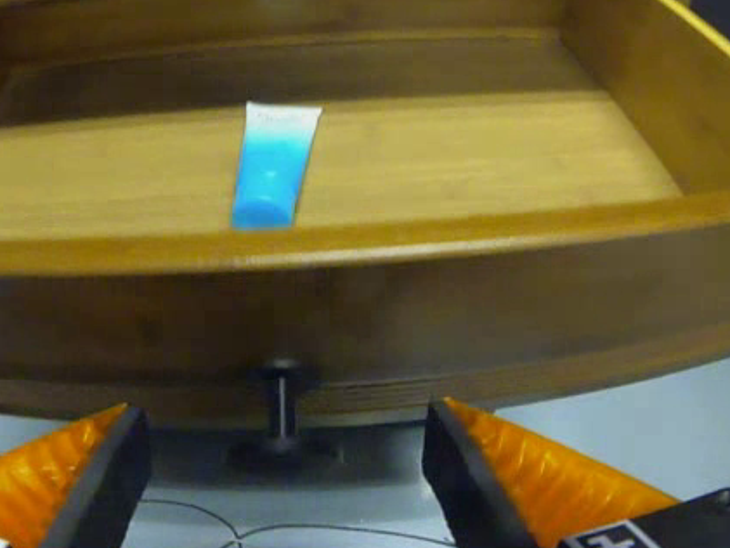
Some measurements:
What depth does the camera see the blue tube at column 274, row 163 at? about 31.0 cm
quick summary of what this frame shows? A gripper with orange-padded fingers is in front of an open wooden drawer that has a blue and white tube lying in it.
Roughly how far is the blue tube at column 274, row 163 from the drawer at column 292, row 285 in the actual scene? about 18.6 cm
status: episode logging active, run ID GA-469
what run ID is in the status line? The run ID is GA-469.
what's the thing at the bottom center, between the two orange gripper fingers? It's a dark knob or handle on the front of the wooden drawer.
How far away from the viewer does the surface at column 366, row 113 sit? about 35.2 cm
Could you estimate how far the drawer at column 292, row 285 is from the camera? about 14.2 cm
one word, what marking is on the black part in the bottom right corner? Cross
